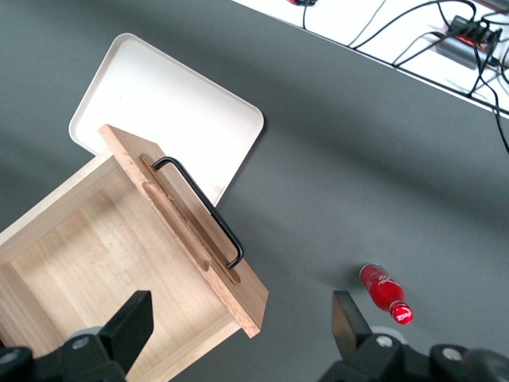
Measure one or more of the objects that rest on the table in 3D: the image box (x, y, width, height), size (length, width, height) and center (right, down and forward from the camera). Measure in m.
- red bottle: [359, 263, 55, 62]; [0.043, 0.040, 0.192]; [0.219, 0.165, 0.527] m

